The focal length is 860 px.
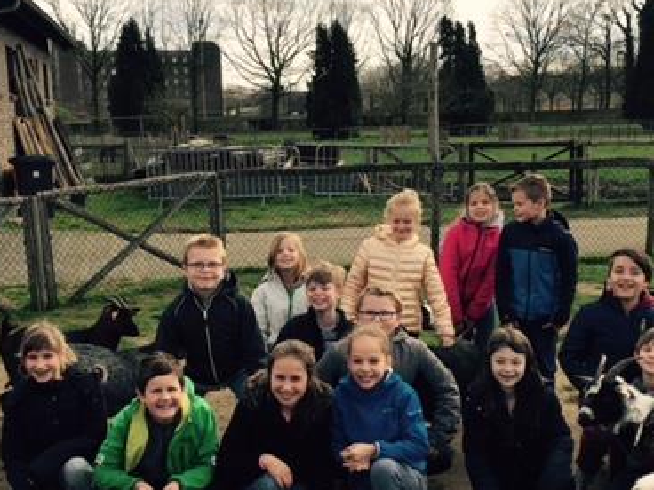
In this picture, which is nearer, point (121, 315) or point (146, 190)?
point (121, 315)

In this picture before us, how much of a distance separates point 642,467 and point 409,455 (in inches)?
47.4

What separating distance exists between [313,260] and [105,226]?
336 cm

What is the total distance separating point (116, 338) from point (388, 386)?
3.43 metres

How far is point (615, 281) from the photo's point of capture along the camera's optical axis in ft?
18.6

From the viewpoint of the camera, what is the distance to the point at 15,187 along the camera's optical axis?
1893cm

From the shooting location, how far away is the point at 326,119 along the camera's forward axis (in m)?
54.4

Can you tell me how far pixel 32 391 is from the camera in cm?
480

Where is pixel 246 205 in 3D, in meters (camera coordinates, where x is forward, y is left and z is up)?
(20.24, 1.89, 0.92)

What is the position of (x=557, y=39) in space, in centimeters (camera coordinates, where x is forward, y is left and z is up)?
(7631, -1989, 1769)

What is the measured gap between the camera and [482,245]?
6.77 metres

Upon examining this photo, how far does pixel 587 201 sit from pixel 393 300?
1550 cm

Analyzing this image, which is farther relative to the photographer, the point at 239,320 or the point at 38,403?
the point at 239,320

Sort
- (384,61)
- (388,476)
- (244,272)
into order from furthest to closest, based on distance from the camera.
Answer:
(384,61) → (244,272) → (388,476)

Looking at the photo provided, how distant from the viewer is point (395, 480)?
432cm

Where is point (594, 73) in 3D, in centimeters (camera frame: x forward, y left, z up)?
(7179, -2179, 1392)

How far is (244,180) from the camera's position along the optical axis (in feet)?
70.0

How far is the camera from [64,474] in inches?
178

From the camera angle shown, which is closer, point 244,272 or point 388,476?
point 388,476

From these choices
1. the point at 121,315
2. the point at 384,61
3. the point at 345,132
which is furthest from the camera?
the point at 384,61

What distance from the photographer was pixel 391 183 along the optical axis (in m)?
22.0

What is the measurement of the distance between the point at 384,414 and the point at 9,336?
10.9 ft

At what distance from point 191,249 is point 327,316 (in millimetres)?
1038
